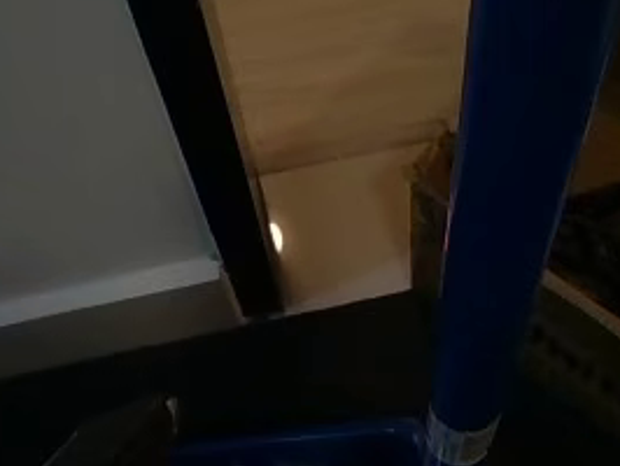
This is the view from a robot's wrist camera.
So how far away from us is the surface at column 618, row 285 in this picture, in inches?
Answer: Maybe 26.0 in.
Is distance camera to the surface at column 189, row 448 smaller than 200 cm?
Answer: yes
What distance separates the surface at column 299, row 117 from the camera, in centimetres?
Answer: Somewhere near 83.5 cm.
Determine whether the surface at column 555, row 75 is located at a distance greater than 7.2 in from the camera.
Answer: no
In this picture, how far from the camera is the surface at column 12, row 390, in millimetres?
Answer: 723 mm from the camera.
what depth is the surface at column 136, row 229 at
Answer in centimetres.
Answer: Around 62.5 cm.
